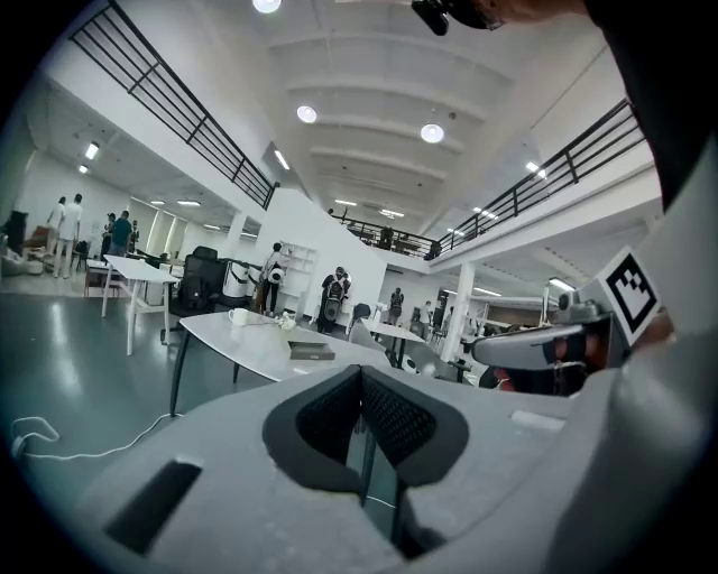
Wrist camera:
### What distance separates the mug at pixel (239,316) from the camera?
Approximately 0.886 m.

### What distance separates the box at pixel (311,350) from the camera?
Approximately 0.814 m.

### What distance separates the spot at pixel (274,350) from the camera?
Approximately 0.758 m.

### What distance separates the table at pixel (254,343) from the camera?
Approximately 0.752 m.

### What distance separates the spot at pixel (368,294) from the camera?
Approximately 4.643 m.

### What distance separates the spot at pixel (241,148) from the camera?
Approximately 3.036 m.

